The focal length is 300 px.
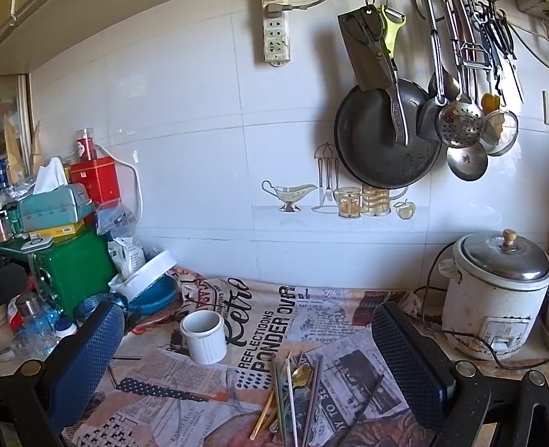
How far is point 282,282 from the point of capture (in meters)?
0.791

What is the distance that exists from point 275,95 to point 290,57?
0.323 ft

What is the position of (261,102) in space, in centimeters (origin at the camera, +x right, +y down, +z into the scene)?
(-2.7, -27.9, 64.5)

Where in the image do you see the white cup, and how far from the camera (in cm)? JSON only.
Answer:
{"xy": [205, 336], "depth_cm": 53.9}

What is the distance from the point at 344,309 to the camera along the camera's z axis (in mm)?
731

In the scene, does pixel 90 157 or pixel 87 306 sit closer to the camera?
pixel 87 306

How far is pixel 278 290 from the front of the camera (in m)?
0.759

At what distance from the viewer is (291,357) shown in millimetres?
585

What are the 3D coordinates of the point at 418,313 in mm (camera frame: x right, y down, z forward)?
(348, 213, 626)

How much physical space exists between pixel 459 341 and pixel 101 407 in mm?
740

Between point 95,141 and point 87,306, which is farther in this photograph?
point 95,141

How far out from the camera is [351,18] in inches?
18.54

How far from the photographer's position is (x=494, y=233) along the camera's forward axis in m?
0.540

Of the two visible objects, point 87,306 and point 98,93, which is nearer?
point 87,306

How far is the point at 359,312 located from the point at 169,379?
48.2 cm

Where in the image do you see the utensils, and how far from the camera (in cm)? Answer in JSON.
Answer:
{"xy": [293, 419], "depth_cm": 42.5}

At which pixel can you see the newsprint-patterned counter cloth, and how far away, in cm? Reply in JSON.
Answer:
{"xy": [177, 415], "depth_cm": 43.9}

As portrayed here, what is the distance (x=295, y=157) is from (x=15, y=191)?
0.863 meters

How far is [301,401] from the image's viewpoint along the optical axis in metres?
0.473

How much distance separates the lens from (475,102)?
45.5cm
